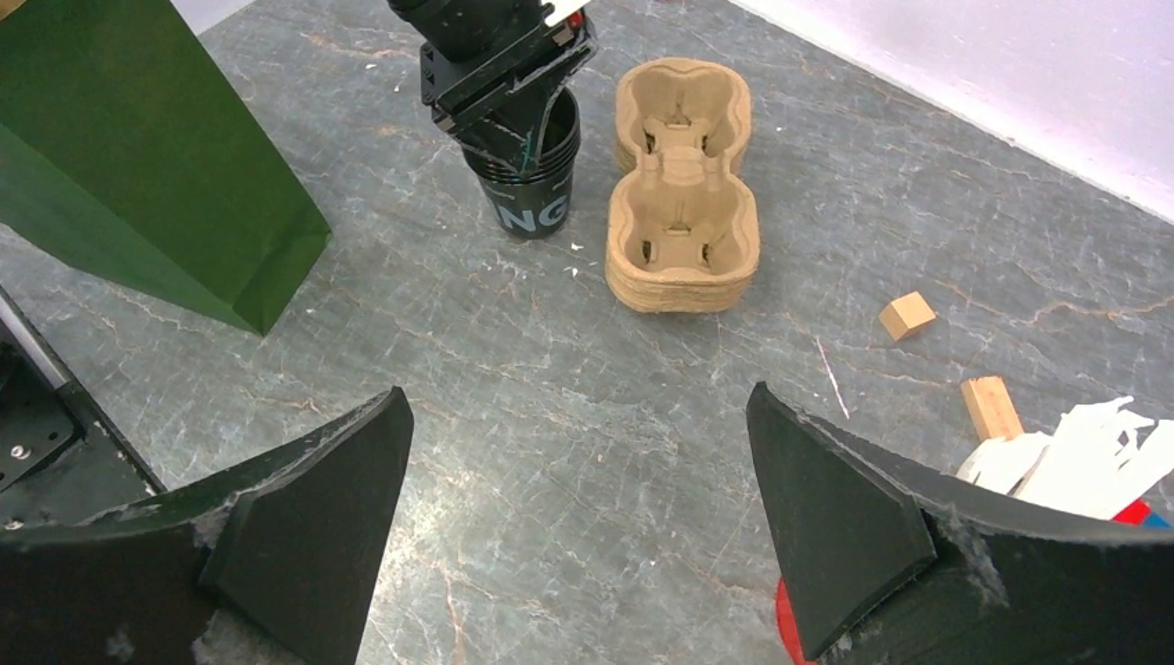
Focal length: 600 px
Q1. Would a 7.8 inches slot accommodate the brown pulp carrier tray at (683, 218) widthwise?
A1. yes

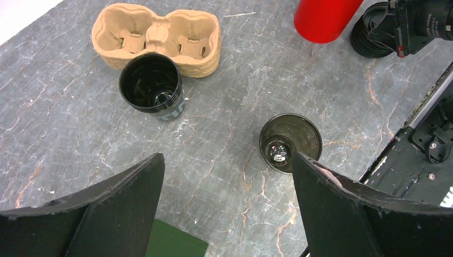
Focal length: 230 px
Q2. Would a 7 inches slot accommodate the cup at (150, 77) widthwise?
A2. yes

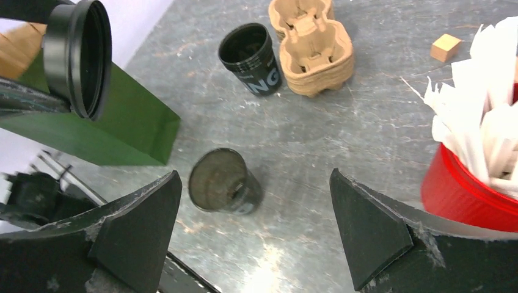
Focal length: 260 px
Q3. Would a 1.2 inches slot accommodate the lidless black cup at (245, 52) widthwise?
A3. no

